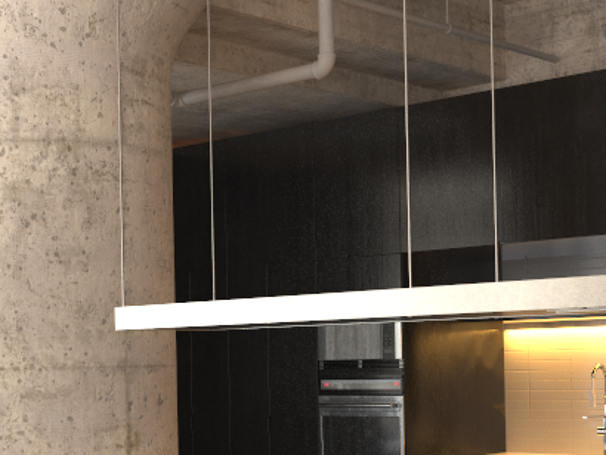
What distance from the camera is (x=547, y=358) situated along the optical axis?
26.3 ft

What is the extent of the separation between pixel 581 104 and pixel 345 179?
167 cm

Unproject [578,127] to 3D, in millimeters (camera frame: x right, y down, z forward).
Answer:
(1430, -516, 6793)

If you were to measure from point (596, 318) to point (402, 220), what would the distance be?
1284 mm

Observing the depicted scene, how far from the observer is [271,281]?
8296 mm

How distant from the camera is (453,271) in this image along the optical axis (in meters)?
7.92

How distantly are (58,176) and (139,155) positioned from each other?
1.28 ft

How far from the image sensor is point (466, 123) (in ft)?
24.0

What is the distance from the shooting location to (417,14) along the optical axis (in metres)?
7.77

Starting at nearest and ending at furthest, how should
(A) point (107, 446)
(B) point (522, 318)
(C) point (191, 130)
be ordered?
(A) point (107, 446), (B) point (522, 318), (C) point (191, 130)

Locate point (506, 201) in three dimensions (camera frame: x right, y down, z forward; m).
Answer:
(1.10, -0.14, 7.08)

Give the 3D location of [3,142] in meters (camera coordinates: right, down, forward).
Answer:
(-1.24, -0.35, 5.59)

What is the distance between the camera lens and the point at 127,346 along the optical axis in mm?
5643

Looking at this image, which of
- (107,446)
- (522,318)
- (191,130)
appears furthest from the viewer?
(191,130)

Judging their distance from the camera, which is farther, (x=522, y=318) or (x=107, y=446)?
(x=522, y=318)

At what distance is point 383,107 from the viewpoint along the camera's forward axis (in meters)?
8.41

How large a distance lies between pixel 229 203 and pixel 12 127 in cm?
311

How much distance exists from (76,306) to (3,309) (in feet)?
0.97

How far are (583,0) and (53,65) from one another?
372cm

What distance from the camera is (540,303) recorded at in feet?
12.8

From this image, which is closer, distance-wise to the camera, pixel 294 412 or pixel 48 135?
pixel 48 135

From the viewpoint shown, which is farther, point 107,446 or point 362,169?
point 362,169

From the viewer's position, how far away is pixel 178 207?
8952 millimetres
